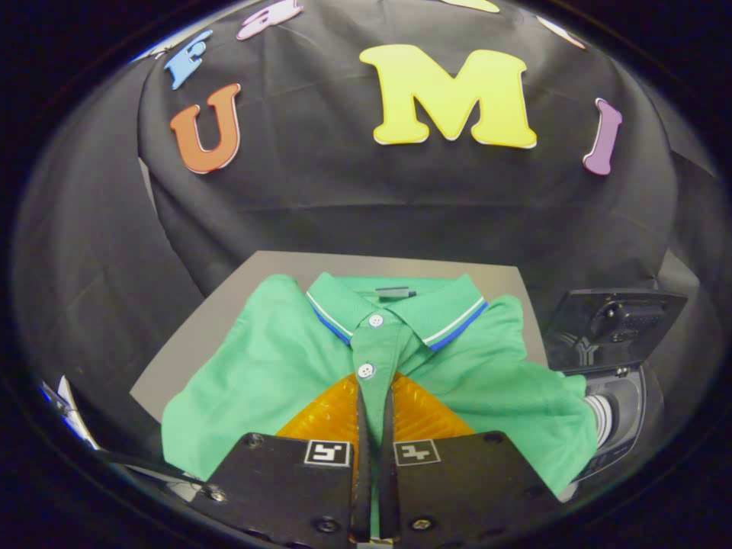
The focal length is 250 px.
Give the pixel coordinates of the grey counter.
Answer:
(203,328)

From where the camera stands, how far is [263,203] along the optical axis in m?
0.624

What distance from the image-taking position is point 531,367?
12.5 centimetres

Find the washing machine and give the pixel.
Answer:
(616, 366)

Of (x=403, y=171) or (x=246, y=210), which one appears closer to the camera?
(x=403, y=171)

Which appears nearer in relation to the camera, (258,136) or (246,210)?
(258,136)

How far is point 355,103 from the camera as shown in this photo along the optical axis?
1.344ft

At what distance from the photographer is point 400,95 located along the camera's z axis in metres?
0.377

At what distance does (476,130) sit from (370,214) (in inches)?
13.88

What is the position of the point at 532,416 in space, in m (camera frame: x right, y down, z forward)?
(0.099, 0.099, 0.096)

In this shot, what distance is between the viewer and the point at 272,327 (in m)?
0.188

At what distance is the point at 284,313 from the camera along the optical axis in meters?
0.198

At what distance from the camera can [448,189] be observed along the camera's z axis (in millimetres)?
519

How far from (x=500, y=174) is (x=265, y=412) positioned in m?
0.630

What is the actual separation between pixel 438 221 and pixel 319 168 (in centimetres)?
33.0

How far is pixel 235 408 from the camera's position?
0.425ft

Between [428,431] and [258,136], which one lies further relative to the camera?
[258,136]

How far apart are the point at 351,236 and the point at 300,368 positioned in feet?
1.720

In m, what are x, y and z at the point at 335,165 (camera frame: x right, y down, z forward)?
(-0.076, -0.294, 0.525)
